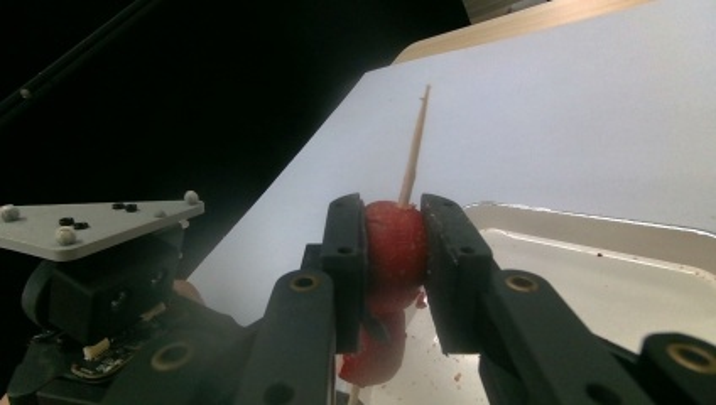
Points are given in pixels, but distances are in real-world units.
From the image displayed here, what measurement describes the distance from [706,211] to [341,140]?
0.363 meters

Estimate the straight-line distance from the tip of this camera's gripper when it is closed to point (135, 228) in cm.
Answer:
9.3

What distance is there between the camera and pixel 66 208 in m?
0.144

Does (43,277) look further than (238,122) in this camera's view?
No

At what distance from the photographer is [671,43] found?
0.812 ft

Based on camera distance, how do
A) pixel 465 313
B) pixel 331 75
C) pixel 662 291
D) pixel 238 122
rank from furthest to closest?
pixel 331 75
pixel 238 122
pixel 662 291
pixel 465 313

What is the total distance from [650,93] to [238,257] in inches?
15.82

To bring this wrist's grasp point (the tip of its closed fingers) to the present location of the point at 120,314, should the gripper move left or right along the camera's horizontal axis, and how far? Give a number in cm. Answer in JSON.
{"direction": "left", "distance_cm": 9.9}

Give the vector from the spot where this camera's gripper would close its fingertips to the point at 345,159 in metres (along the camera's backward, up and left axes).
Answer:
(-0.318, 0.056, 0.023)

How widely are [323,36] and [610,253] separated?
3.584 ft

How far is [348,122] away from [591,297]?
0.379 metres

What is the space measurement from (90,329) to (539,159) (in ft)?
0.857

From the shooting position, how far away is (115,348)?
0.464 ft

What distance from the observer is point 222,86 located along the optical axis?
98.6 cm

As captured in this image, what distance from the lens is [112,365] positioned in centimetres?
13.6

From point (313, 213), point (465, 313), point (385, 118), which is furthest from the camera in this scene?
point (385, 118)

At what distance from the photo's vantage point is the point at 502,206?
21.9 cm

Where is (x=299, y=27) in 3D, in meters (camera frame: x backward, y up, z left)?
(-1.074, 0.512, 0.170)

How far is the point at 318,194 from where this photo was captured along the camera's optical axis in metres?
0.411

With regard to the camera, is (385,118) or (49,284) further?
(385,118)

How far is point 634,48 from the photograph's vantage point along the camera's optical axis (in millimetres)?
265

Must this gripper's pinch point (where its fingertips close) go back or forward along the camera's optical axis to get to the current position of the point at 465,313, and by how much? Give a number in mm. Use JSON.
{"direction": "back", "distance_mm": 34}

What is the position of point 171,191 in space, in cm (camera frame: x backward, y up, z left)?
(-94.1, 2.7, 47.9)

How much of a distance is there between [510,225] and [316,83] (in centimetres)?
98.4

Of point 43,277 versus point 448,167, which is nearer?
point 43,277

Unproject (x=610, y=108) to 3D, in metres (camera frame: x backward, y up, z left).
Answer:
(-0.242, 0.062, -0.168)

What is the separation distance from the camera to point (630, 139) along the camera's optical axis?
21.8 cm
